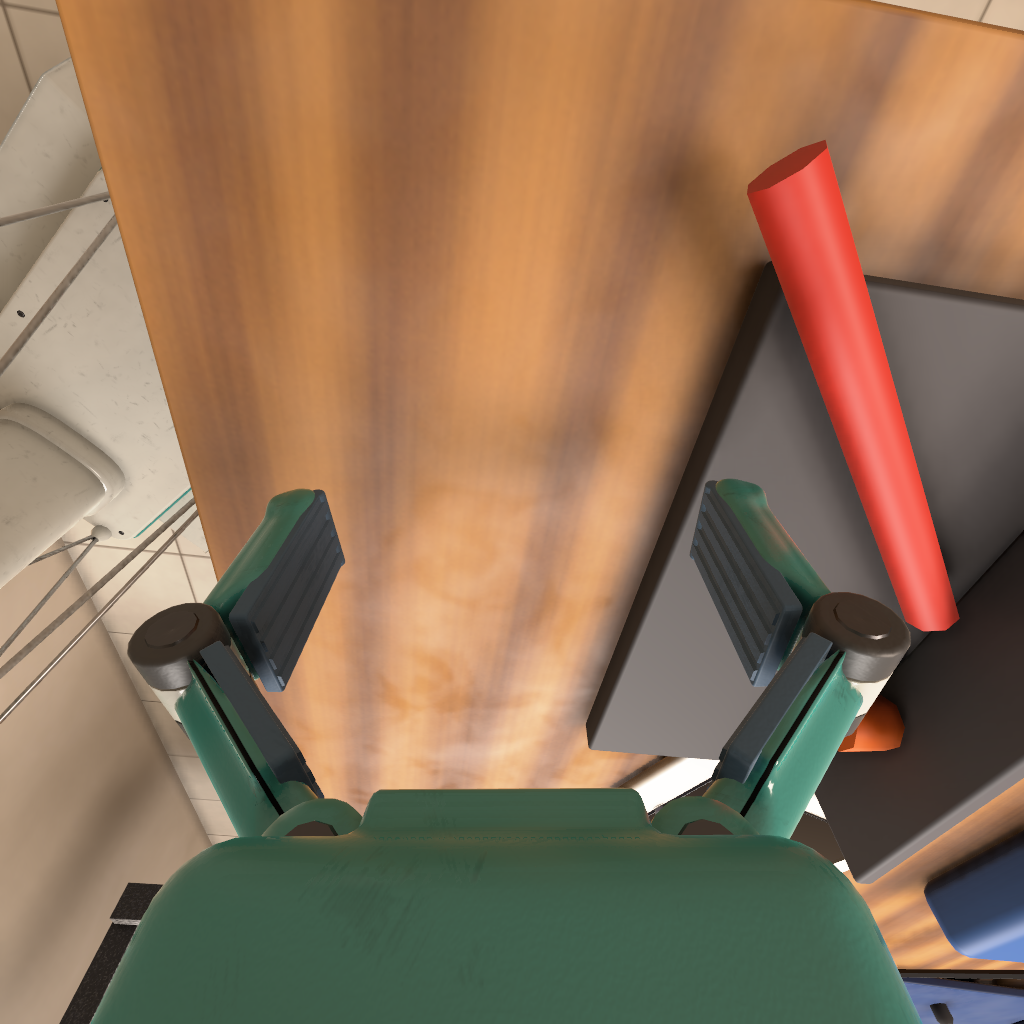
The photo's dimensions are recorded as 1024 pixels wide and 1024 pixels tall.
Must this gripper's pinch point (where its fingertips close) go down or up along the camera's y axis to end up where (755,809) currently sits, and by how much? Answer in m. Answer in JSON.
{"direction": "down", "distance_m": 0.039}

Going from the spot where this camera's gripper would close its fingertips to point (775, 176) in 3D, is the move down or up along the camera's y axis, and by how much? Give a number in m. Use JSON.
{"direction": "up", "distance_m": 0.071}

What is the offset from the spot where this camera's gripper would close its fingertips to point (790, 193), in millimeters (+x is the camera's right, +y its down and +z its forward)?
(55, -66, -35)

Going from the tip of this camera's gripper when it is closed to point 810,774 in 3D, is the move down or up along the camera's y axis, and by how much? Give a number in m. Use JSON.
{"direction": "down", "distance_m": 0.037}

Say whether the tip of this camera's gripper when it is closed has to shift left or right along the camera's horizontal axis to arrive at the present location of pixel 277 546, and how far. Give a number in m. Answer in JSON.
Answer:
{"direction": "left", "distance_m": 0.052}

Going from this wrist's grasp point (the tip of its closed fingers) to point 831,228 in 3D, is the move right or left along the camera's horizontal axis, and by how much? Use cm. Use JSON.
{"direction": "right", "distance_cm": 6.5}

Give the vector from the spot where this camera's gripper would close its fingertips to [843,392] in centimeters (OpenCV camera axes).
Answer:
(8.2, -3.2, -1.0)

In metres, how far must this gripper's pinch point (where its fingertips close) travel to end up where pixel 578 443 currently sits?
0.04

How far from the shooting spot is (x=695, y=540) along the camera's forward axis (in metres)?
0.14

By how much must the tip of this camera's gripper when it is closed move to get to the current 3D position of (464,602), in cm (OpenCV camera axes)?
(-2.0, 3.5, 7.5)

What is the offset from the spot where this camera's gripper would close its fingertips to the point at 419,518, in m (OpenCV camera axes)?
(-0.035, 0.000, 0.050)

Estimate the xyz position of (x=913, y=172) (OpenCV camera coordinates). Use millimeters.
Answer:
(98, -83, 123)

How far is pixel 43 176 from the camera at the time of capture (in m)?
0.60

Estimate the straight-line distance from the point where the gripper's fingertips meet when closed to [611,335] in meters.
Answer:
0.06

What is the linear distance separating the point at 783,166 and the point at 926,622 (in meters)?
0.15

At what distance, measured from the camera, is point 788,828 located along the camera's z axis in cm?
7.1

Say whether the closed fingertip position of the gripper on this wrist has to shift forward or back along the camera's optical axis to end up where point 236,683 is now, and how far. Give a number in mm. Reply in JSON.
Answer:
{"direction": "back", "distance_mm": 54}

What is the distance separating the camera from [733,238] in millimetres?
132
